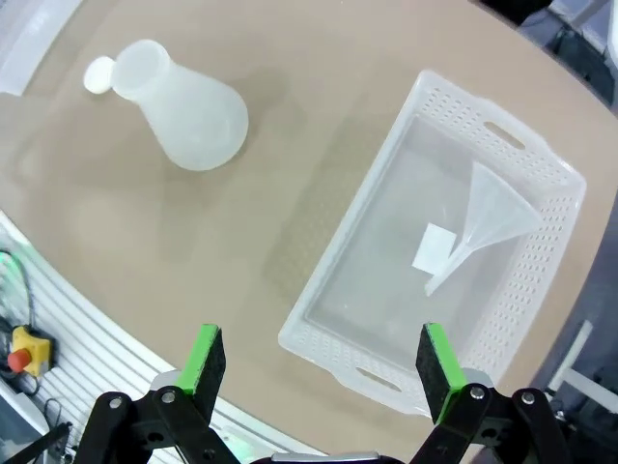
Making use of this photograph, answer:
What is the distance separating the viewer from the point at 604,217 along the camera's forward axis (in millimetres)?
353

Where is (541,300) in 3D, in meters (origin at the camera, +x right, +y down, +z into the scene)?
(0.226, 0.063, 0.286)

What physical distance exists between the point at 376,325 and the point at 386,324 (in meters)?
0.012

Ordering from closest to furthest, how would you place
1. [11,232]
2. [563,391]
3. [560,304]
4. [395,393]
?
[395,393] → [560,304] → [11,232] → [563,391]

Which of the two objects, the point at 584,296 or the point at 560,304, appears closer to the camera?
the point at 560,304

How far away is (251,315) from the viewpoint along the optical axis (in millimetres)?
376

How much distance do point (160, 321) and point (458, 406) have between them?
1.228 ft

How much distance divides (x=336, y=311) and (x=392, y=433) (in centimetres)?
17.0

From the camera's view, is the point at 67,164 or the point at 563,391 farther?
the point at 563,391

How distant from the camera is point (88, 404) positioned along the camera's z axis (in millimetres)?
528

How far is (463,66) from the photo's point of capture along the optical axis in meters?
0.368

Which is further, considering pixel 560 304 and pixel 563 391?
pixel 563 391

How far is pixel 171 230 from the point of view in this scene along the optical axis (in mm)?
383

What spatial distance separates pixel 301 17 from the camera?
0.379 meters

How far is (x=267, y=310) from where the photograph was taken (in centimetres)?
37.6

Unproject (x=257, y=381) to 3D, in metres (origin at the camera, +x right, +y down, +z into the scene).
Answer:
(-0.060, 0.167, 0.375)

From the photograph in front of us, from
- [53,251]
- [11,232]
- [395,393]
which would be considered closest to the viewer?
[395,393]

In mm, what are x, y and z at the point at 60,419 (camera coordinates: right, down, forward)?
(-527, 387, 529)

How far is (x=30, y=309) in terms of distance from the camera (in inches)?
21.22

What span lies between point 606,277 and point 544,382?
0.520 metres

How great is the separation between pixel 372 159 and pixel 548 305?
0.285 m

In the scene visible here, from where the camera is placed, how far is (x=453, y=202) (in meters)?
0.366

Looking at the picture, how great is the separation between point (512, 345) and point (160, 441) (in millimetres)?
321
